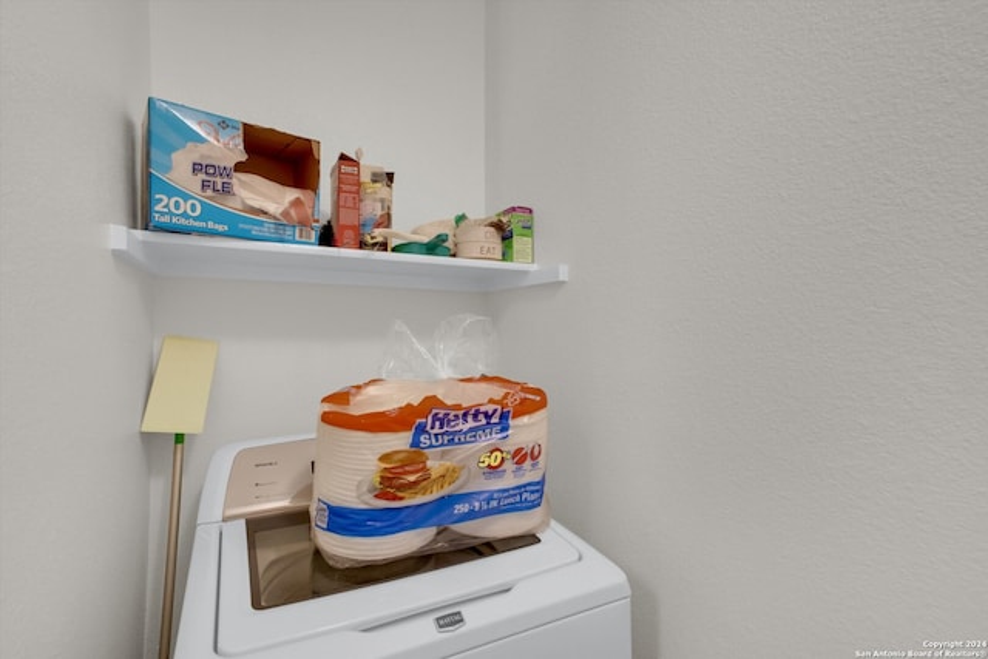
The span of the box of tall kitchen bags at (x=229, y=176) along its longest direction is 339 mm.
